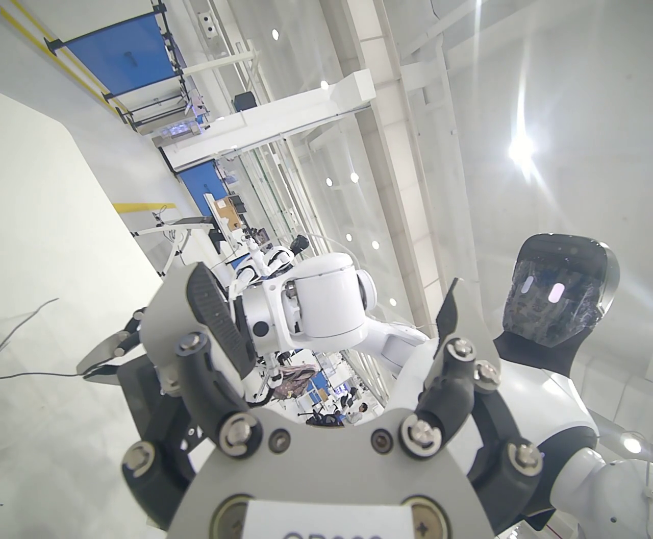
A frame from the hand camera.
the ceiling at [459, 102] depth (from camera) (cm) ... 415
distance from camera to point [88, 211] (cm) ... 48
farthest of point [133, 160] and point [382, 10] ... point [382, 10]
viewer distance to point [361, 24] (cm) ... 433
